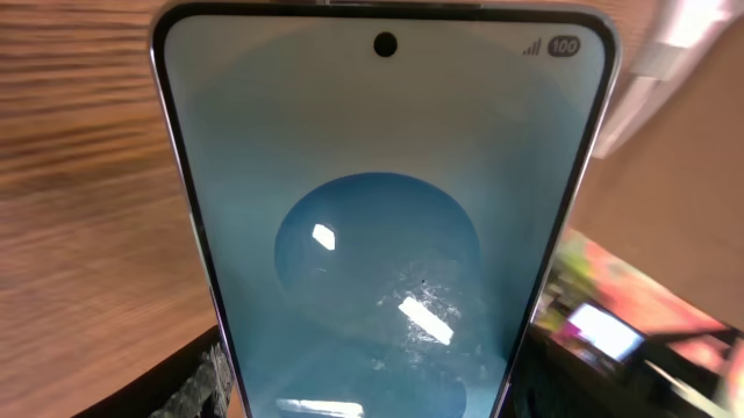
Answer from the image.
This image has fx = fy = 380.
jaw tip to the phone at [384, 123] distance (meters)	0.06
